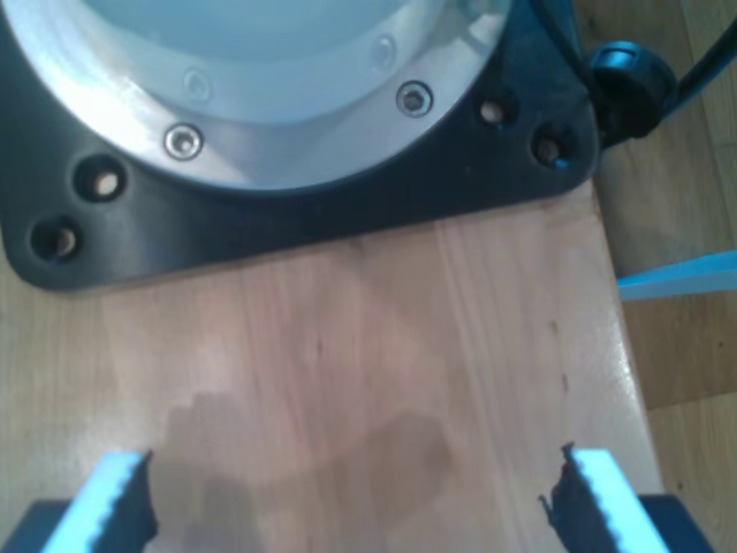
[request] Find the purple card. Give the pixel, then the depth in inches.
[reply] I can't see the purple card here.
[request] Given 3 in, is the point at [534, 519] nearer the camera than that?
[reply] No.
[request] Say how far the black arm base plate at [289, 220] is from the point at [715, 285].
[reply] 15.3 in.
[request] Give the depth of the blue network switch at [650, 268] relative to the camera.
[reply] I don't see a blue network switch.
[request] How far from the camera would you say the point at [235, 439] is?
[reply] 6.8 in.
